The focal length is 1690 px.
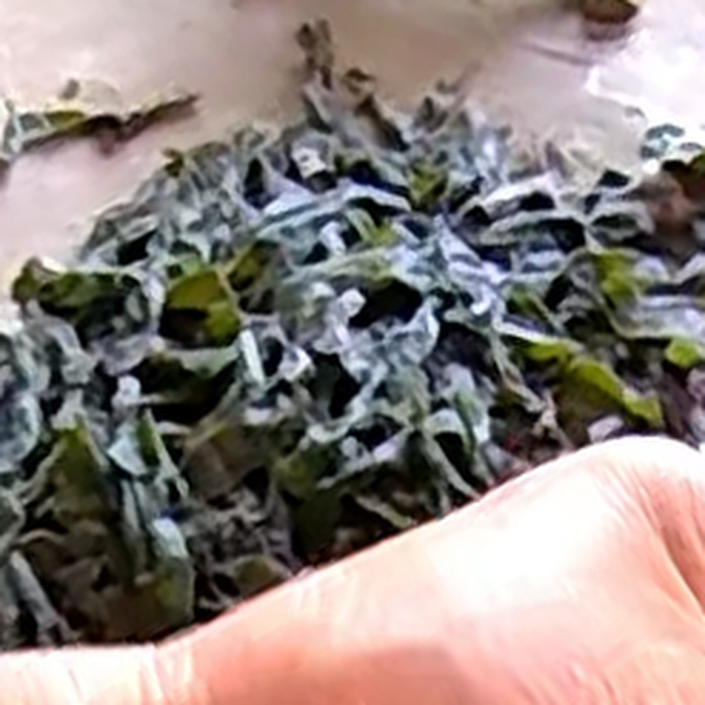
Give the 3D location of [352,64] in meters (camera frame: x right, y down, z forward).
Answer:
(0.000, -0.176, 1.024)

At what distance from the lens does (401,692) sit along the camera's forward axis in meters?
0.195

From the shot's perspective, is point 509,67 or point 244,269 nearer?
point 244,269

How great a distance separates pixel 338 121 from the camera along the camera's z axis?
98.8cm

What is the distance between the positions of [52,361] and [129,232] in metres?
0.101

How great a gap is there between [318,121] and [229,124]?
2.07 inches

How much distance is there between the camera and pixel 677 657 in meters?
0.202

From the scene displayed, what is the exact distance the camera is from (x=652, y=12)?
1.057 metres

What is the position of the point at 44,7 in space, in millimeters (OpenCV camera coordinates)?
(-196, -220, 1079)

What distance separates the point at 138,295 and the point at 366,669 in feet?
2.094

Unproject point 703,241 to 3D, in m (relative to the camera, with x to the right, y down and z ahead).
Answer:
(0.190, -0.060, 0.906)

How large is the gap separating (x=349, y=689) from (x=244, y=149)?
2.595ft

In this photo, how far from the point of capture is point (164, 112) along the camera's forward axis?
1.009 meters

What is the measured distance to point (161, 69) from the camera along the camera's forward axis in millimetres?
1042

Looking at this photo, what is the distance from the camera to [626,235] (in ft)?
2.934

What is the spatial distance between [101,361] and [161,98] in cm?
25.0

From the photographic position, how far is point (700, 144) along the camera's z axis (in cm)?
94.6

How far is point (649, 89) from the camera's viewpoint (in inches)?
39.77

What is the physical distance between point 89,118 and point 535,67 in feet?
0.894
